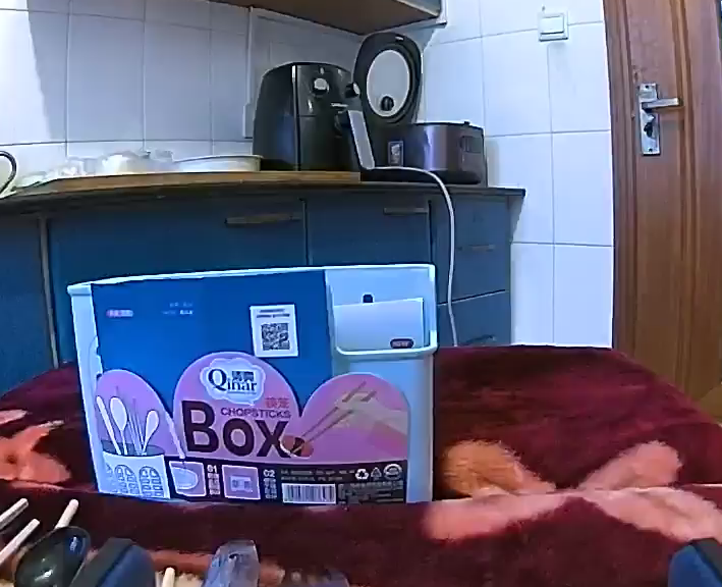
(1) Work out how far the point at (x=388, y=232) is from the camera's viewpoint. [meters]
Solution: 1.244 m.
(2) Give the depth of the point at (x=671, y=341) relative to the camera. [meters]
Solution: 1.400 m.
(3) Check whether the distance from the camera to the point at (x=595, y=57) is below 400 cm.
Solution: Yes.
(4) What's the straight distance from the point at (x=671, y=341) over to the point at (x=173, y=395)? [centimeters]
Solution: 140.1 cm.
